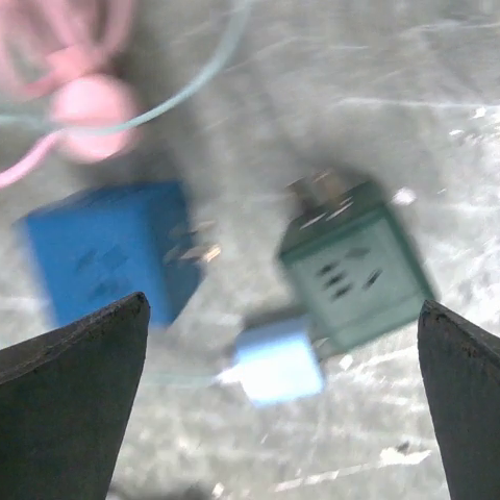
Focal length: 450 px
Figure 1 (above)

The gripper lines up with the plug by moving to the right.
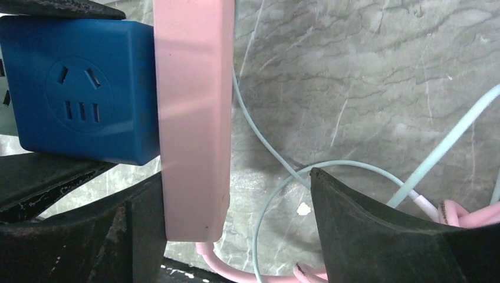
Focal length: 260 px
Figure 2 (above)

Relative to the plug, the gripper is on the right.
